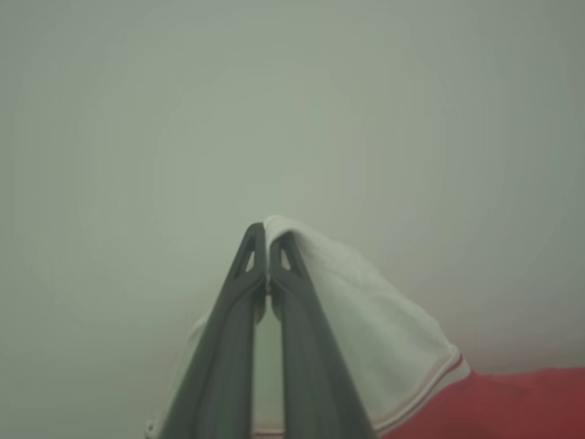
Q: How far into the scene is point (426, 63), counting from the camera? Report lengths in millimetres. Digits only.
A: 206
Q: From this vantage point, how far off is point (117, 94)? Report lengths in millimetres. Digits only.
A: 222
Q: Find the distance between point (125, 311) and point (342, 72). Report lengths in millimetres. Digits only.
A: 223
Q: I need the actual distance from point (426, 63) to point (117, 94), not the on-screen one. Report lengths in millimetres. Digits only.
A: 232
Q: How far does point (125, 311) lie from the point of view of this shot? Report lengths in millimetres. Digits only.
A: 201
